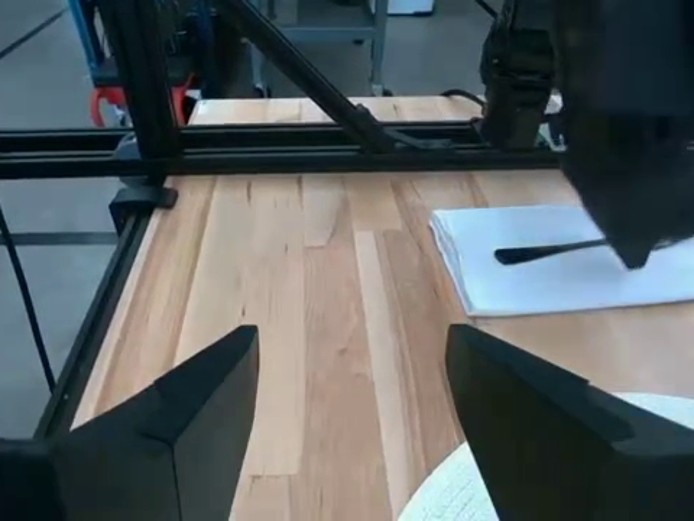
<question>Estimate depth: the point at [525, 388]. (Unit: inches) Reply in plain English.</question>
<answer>Close to 3.0 in.</answer>
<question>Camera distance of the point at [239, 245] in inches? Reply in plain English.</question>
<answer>15.4 in from the camera.</answer>
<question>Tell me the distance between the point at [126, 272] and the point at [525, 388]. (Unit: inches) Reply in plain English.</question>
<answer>Estimated: 13.8 in.</answer>
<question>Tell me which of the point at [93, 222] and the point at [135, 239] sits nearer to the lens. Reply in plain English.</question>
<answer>I'd say the point at [135, 239].</answer>
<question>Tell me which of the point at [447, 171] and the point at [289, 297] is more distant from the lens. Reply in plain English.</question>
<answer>I'd go with the point at [447, 171].</answer>
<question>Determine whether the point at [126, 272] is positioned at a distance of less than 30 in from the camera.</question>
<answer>yes</answer>
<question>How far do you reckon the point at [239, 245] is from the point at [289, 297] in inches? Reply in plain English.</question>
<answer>About 2.9 in, straight-line.</answer>
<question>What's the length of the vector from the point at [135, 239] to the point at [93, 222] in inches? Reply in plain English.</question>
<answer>Somewhere around 58.6 in.</answer>
